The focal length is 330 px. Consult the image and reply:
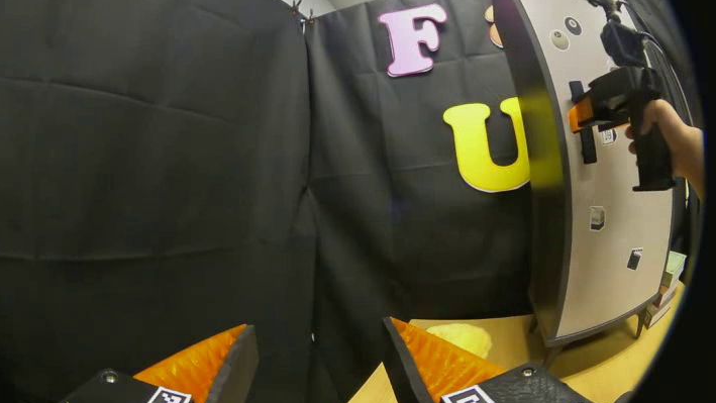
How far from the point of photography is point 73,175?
539mm

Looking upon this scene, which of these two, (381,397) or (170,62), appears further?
(170,62)

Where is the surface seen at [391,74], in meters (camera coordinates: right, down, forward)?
(0.137, -0.536, 1.115)

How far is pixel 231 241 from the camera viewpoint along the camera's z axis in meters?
0.96

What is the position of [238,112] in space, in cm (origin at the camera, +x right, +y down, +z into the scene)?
(-41.7, -35.3, 103.4)

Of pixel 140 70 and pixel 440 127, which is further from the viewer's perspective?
pixel 440 127

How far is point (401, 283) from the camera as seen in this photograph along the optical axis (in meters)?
1.06

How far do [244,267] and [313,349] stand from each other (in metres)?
0.52

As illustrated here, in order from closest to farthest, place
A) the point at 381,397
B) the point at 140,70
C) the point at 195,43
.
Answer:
the point at 381,397, the point at 140,70, the point at 195,43

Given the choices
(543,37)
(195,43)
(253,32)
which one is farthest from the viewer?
(253,32)

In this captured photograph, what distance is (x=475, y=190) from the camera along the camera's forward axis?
3.101ft

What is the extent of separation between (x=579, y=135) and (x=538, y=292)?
45.4cm

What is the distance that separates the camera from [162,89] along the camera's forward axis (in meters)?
0.77

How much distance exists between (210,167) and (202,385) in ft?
3.10

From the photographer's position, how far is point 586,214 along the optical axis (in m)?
0.44

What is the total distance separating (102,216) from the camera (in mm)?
610

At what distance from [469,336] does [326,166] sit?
863mm

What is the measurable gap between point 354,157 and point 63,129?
0.95 metres

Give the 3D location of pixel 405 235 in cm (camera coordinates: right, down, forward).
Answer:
(15.9, 13.1, 105.6)

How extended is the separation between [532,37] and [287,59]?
1116mm

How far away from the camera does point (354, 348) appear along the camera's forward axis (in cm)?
116.2

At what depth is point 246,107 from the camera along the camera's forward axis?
1068 mm

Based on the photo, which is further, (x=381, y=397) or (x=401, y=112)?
(x=401, y=112)
